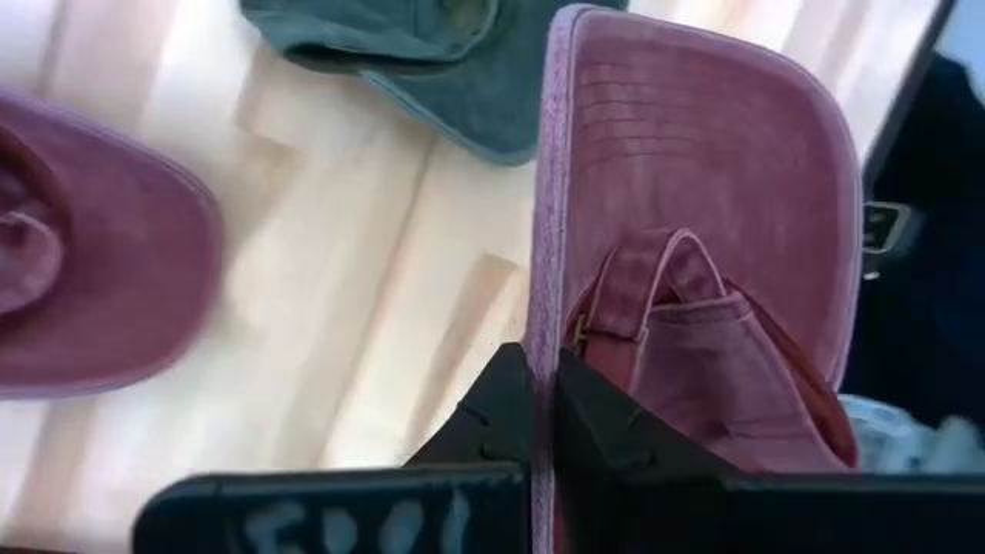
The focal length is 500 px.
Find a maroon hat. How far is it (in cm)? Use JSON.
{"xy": [111, 225], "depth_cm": 28.9}
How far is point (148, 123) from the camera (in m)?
0.293
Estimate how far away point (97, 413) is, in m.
0.316
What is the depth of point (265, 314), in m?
0.334
